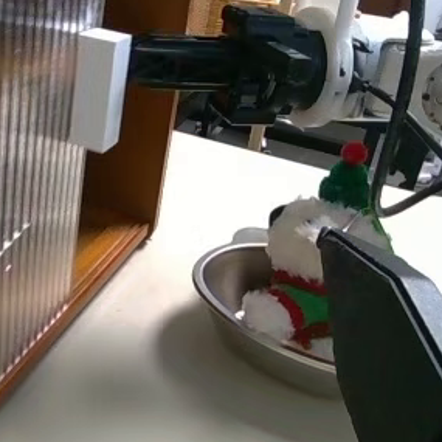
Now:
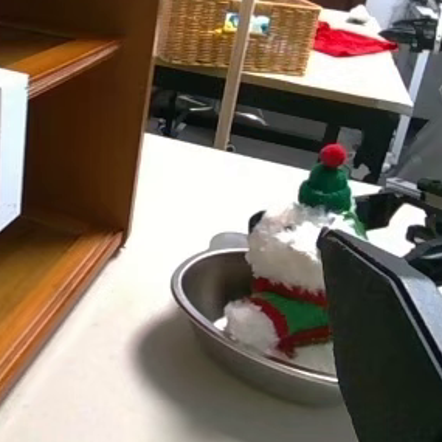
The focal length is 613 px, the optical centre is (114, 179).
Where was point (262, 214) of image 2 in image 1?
[283, 209]
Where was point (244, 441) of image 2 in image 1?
[256, 427]
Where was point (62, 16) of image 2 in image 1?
hidden
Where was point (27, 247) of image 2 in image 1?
hidden
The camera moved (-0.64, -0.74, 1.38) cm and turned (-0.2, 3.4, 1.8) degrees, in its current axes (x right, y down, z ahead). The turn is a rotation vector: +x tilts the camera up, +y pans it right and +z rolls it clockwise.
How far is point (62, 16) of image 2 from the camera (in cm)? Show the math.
Match in image 1: hidden, so can't triangulate
Depth by eye ≈ 42.2 cm
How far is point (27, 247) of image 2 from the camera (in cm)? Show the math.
Match in image 1: hidden, so can't triangulate
Depth by eye ≈ 44.3 cm
